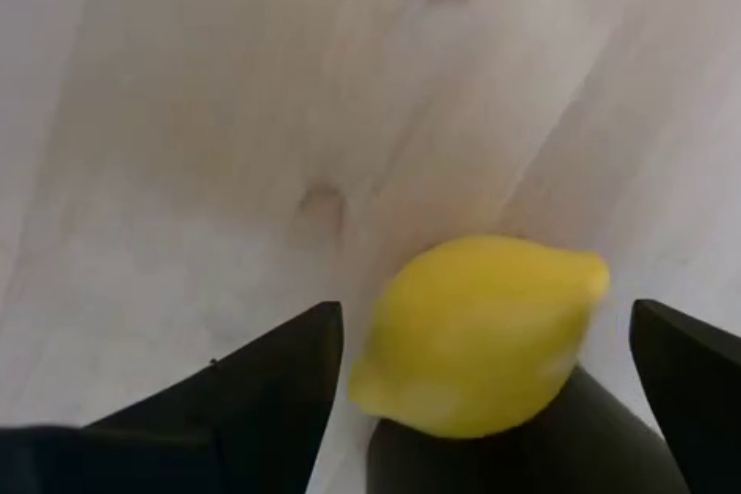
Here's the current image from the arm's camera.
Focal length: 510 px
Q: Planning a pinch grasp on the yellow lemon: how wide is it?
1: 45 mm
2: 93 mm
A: 1: 45 mm
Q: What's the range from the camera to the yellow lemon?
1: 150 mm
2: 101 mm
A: 2: 101 mm
